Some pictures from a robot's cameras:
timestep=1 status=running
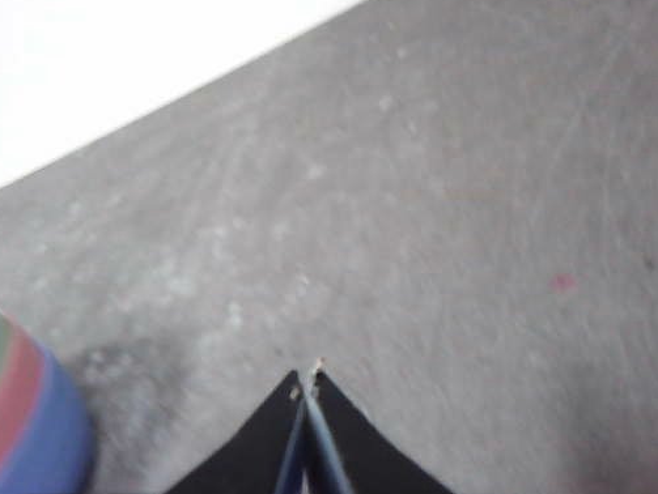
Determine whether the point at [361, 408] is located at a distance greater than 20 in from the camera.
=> No
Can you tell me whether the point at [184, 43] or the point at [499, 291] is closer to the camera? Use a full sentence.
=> Of the point at [184, 43] and the point at [499, 291], the camera is closer to the point at [499, 291].
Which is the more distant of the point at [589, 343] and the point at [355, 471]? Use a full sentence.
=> In terms of distance to the camera, between the point at [589, 343] and the point at [355, 471] the larger belongs to the point at [589, 343].
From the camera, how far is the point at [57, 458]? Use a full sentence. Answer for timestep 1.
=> Seen from the camera, the point at [57, 458] lies at a depth of 12 in.
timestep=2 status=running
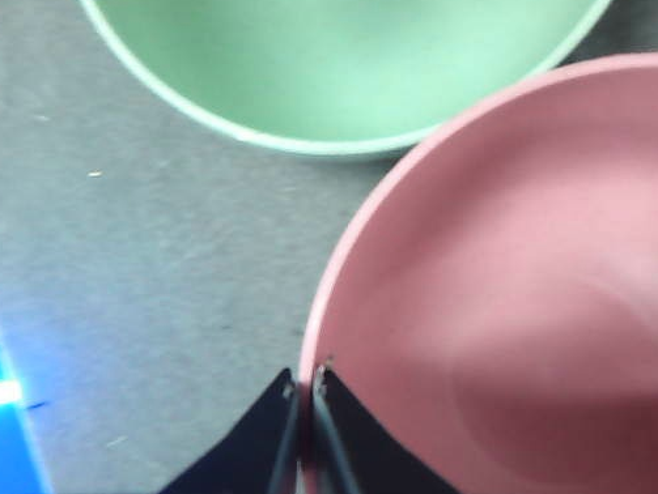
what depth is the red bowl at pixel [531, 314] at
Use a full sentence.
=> The picture puts the red bowl at pixel [531, 314] at a depth of 7 in.
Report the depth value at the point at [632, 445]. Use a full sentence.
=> Looking through the camera, the point at [632, 445] is about 7 in away.
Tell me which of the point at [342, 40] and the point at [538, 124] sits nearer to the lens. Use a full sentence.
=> Measured from the camera, the closer of the point at [342, 40] and the point at [538, 124] is the point at [538, 124].
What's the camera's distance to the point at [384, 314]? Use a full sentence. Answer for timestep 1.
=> The point at [384, 314] has a depth from the camera of 13 in.
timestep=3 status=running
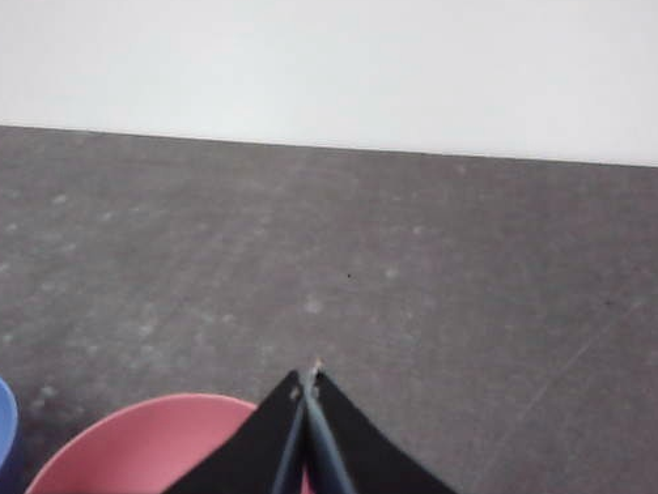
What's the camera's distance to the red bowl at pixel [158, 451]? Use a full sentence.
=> From the viewpoint of this photo, the red bowl at pixel [158, 451] is 14 in away.
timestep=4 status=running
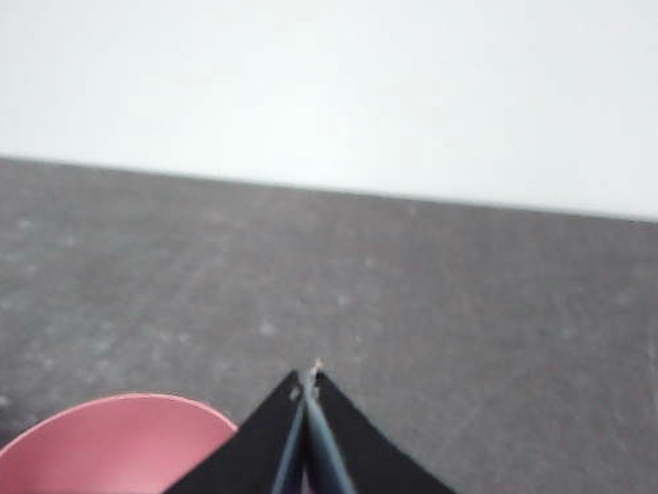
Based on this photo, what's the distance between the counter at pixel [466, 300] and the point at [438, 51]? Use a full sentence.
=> The vector from the counter at pixel [466, 300] to the point at [438, 51] has a length of 13 in.
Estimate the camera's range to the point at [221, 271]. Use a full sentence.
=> From the viewpoint of this photo, the point at [221, 271] is 25 in away.
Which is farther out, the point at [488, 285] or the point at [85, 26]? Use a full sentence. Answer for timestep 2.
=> Comparing the point at [85, 26] and the point at [488, 285], the more distant object is the point at [85, 26].
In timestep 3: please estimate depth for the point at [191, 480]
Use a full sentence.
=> Measured from the camera, the point at [191, 480] is 3 in away.
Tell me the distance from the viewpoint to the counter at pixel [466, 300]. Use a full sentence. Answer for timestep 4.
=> The counter at pixel [466, 300] has a depth from the camera of 24 in.
